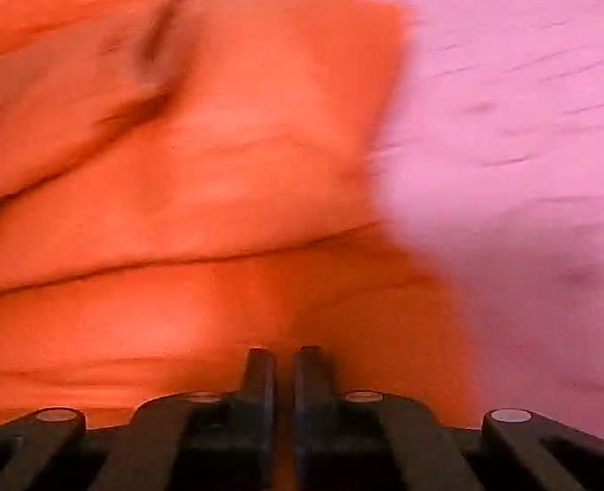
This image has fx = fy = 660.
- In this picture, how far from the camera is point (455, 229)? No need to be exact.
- Roughly 22 cm from the viewpoint.
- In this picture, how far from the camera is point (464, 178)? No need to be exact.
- Roughly 24 cm from the viewpoint.
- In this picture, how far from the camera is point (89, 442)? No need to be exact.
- Roughly 9 cm from the viewpoint.
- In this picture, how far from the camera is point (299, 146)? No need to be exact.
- Roughly 20 cm from the viewpoint.
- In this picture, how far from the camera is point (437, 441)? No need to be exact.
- Roughly 8 cm from the viewpoint.
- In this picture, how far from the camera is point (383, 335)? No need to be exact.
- Roughly 14 cm from the viewpoint.
